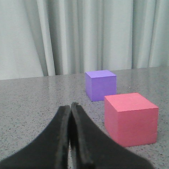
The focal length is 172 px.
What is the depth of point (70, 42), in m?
0.65
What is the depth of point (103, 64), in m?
0.71
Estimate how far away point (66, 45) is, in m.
0.64
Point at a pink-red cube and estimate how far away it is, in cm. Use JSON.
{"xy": [131, 119], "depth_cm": 24.2}
